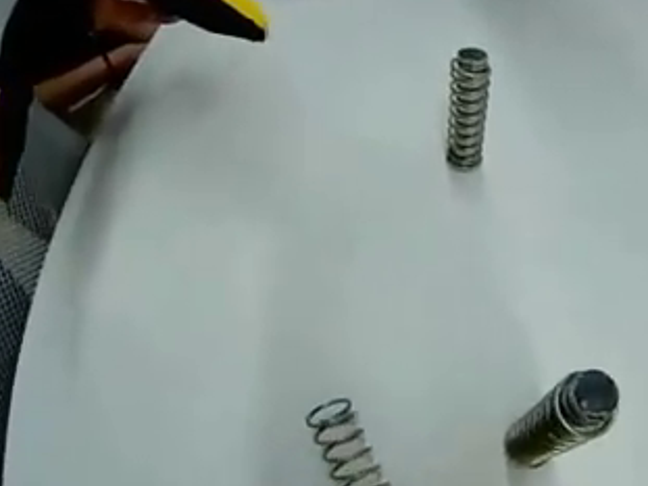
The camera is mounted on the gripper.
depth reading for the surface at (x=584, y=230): 0.163 m
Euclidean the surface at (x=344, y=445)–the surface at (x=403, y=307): 0.054 m
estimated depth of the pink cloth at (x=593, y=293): no pink cloth in view
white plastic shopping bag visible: no
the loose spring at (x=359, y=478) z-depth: 0.122 m
